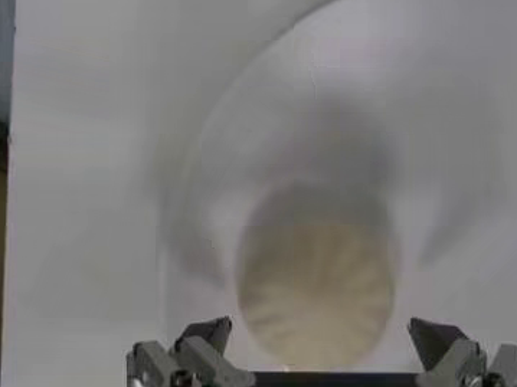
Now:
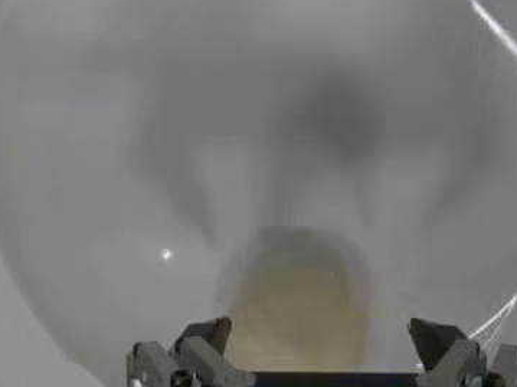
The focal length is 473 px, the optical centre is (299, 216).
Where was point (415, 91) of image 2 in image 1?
out of view
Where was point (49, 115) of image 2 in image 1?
[220, 247]
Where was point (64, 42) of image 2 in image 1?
[237, 178]
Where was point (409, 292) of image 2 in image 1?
out of view
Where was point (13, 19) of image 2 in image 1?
[194, 161]
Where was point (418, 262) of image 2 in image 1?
out of view
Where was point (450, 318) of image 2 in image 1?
out of view
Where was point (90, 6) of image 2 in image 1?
[262, 143]
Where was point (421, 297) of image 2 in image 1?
out of view
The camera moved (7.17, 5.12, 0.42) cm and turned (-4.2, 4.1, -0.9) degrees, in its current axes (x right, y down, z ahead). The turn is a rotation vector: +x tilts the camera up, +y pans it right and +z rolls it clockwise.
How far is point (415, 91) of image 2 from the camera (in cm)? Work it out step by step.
Match in image 1: out of view, so can't triangulate
Depth by eye ≈ 28.1 cm
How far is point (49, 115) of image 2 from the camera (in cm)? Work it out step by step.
Match in image 1: (220, 247)
Lens distortion: small
With the camera's turn undone = (220, 247) rotated by (4.2, -4.1, 0.9) degrees = (185, 211)
Shift in x = 185 - 49 = 136 px
Pixels from centre = 185 - 299 = -114 px
Depth = (focal length * move right - pixels from centre * move ahead) / shift = (473 * 7.17 - (-114) * 0.42) / 136 = (3391.41 - (-47.88)) / 136 = 3439.29 / 136 = 25.3 cm
